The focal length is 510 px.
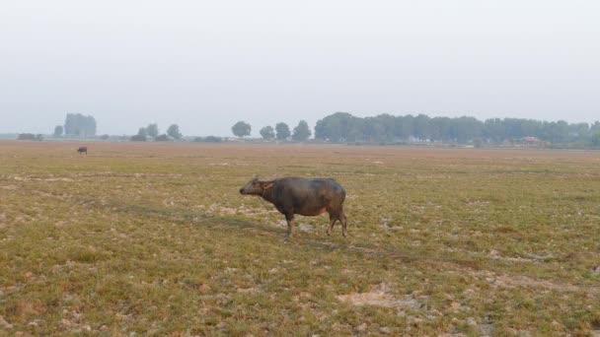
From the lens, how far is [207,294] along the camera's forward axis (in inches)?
475

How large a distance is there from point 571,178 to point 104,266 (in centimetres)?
4479

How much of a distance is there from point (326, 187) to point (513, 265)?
715cm

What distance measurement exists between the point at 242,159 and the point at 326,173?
1194 inches

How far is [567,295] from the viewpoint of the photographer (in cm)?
1232

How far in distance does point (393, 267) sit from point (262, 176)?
3213 centimetres

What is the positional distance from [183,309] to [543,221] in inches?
694

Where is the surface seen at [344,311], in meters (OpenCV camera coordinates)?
(0.96, 3.08, 10.99)

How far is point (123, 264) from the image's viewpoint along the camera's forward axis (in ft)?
45.5

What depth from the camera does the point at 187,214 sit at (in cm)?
2367

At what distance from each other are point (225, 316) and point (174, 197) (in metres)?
20.1

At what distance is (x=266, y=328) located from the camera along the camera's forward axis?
399 inches

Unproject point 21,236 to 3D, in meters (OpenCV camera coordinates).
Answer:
(-8.83, 2.17, 16.23)

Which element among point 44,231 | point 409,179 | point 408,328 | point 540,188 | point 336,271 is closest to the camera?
point 408,328

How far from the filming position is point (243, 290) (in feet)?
40.9

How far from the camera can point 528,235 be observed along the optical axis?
19.7 metres

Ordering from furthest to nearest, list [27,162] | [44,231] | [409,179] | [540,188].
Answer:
1. [27,162]
2. [409,179]
3. [540,188]
4. [44,231]

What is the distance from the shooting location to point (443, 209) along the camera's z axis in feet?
86.9

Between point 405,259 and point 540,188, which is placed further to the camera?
point 540,188

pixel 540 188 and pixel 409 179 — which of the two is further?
pixel 409 179

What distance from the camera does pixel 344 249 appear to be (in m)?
17.1

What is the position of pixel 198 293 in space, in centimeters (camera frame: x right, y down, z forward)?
(-237, 293, 1203)

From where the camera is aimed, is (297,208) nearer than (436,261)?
No
